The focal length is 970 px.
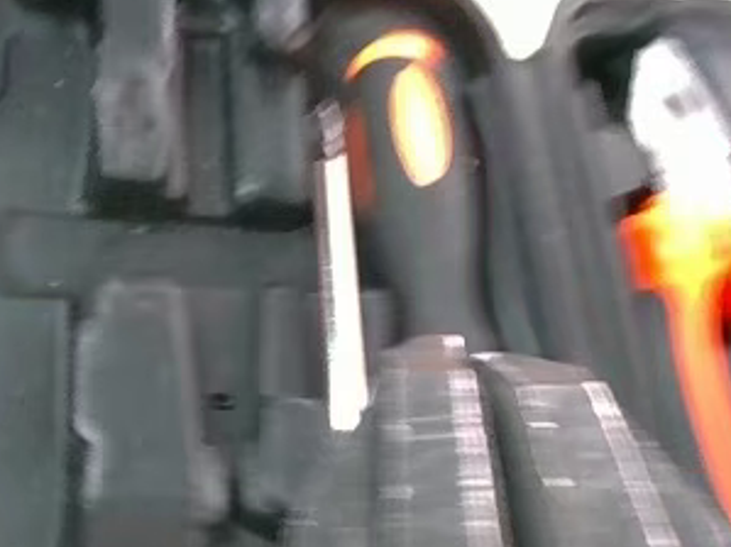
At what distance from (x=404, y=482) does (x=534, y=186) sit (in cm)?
13.1

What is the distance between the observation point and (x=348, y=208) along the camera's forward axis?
0.636ft

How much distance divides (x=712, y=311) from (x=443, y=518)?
0.480 feet

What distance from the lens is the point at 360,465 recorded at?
0.078 metres

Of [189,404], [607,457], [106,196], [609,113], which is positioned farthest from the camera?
[609,113]

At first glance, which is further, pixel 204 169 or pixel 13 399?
pixel 204 169

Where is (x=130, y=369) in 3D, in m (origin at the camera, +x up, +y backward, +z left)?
(-0.016, -0.161, 0.038)

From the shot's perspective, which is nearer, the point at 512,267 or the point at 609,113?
the point at 512,267

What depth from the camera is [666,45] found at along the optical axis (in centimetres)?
23.7

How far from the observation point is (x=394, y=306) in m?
0.183

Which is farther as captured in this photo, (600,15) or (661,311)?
(600,15)

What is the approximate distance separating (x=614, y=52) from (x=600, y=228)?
0.060 m

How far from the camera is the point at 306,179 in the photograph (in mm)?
198

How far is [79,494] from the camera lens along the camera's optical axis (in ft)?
0.501

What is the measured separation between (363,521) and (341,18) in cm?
17.0

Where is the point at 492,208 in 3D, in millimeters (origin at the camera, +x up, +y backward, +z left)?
(13, -200, -27)

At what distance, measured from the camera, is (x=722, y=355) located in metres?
0.196

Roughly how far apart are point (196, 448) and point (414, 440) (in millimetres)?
84

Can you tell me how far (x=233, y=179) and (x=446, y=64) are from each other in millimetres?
55

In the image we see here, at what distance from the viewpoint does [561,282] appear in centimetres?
18.6

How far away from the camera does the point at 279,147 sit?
0.653ft

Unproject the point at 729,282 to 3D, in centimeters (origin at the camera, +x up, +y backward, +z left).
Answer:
(-0.2, -20.4, -7.8)

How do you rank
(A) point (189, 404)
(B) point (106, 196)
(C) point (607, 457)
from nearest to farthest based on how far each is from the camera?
(C) point (607, 457) < (A) point (189, 404) < (B) point (106, 196)
